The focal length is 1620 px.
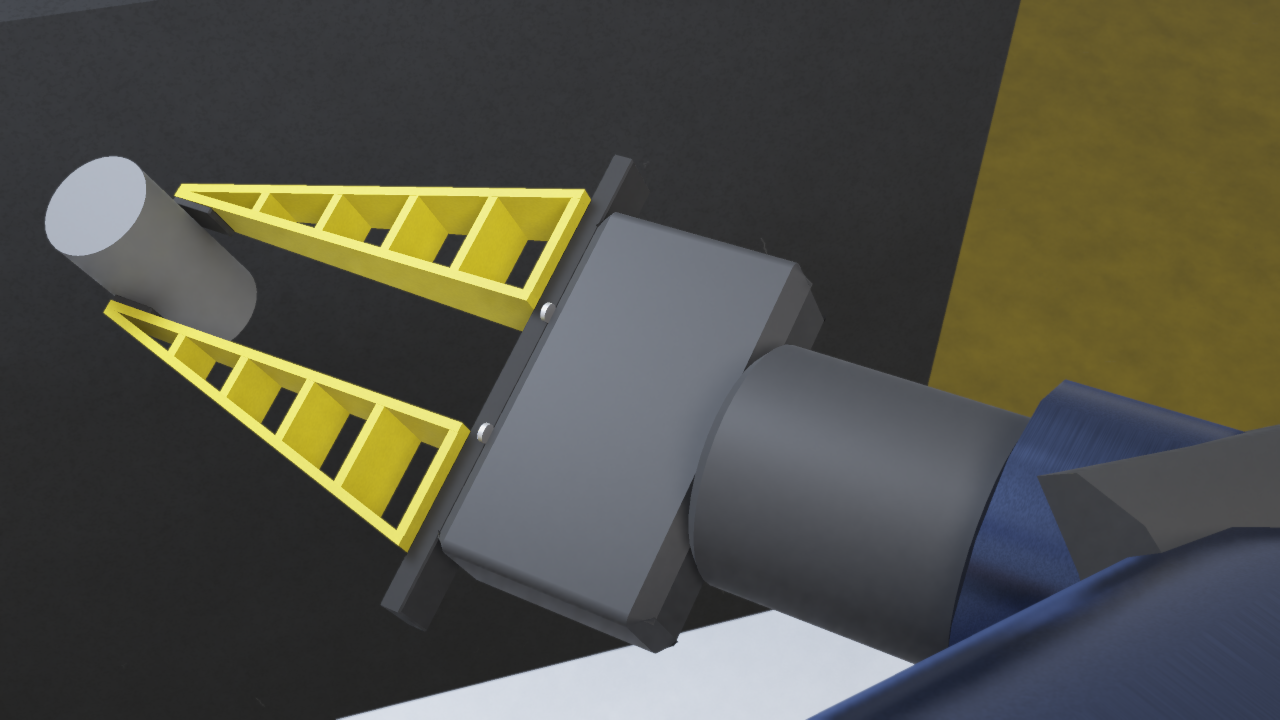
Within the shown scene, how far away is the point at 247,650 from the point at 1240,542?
879mm

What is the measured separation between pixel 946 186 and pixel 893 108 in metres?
0.080

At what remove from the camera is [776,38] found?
83.7 centimetres

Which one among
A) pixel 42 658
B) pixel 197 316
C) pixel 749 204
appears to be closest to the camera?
pixel 197 316

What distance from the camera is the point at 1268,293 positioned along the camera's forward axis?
215.4 cm

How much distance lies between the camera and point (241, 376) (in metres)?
0.421

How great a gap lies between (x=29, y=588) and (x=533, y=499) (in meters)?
0.673

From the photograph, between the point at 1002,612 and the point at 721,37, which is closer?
the point at 1002,612

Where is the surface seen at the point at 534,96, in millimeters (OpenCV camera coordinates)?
(-53, -132, 814)

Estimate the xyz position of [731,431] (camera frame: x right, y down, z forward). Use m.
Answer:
(0.020, 0.015, 0.348)

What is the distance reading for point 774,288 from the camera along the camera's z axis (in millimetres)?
379

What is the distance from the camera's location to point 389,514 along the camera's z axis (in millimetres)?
1005

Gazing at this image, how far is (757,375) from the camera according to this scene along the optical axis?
35.4 centimetres

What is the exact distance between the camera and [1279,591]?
0.797ft

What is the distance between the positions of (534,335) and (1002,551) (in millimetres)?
137

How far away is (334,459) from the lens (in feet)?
3.132

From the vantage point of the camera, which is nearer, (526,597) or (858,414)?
(858,414)

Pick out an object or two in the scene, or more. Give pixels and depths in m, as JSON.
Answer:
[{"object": "cylinder", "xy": [148, 248], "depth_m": 0.433}]
